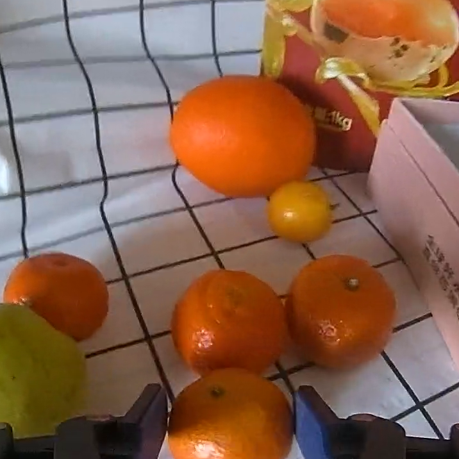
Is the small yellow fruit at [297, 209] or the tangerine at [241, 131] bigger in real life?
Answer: the tangerine
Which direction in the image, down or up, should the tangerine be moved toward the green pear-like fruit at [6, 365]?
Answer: down
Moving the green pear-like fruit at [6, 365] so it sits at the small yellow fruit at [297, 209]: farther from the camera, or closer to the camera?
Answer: farther
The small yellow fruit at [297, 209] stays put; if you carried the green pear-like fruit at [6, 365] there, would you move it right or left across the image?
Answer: right
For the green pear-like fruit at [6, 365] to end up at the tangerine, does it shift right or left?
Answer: right
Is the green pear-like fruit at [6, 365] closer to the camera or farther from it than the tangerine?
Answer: closer
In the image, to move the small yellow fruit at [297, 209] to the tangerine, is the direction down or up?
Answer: up
